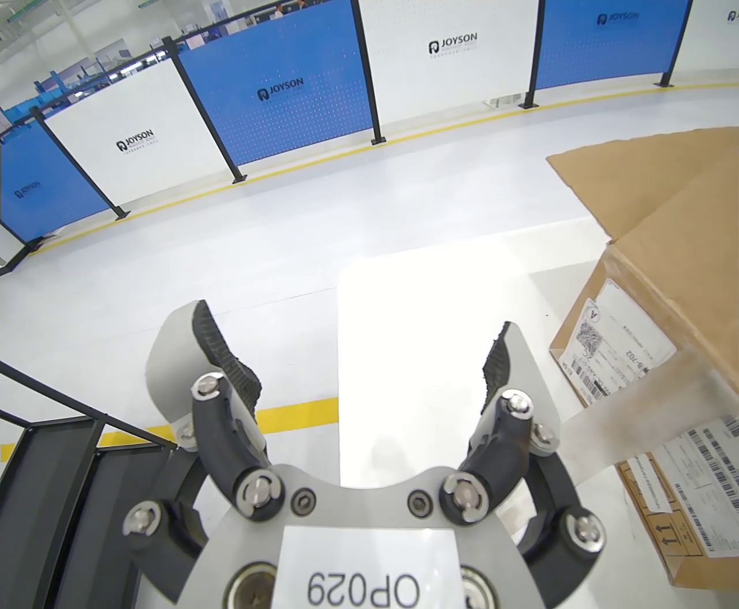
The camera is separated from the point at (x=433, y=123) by 101 in.
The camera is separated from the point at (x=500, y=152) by 81 in.
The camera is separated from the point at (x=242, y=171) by 109 in.
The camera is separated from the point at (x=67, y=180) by 99 in.
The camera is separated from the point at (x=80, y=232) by 111 in.
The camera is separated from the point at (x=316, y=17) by 74 in.
